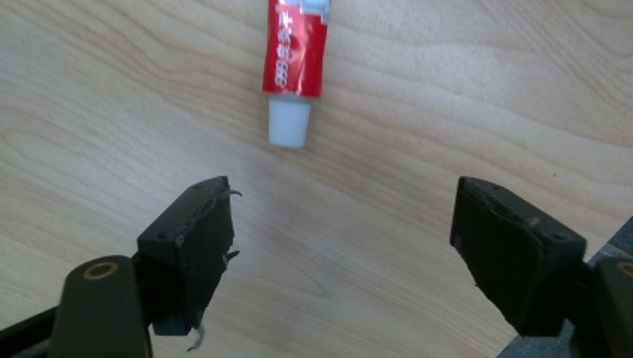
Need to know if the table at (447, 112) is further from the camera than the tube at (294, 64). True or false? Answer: true
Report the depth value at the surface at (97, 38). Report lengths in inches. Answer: 4.6 in
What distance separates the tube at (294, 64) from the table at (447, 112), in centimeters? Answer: 6.5 cm
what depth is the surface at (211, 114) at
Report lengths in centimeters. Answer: 12.6 cm
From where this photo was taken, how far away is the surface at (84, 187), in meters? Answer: 0.134 m
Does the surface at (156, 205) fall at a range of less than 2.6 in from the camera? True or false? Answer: false
